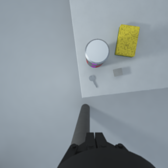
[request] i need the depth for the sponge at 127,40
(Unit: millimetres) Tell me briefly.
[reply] Estimated at 363 millimeters.
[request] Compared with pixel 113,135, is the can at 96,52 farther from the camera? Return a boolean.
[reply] false
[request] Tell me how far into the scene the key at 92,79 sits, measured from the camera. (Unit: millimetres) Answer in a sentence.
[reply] I'd say 399 millimeters.
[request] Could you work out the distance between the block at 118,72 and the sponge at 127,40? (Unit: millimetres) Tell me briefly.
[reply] Close to 112 millimeters.
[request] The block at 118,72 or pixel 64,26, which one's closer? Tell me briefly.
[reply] Should be the block at 118,72.
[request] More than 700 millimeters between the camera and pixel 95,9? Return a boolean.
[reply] false
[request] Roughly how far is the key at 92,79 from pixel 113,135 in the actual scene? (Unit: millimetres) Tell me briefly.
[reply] Approximately 930 millimeters.
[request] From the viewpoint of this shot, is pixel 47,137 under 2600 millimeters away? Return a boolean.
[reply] true
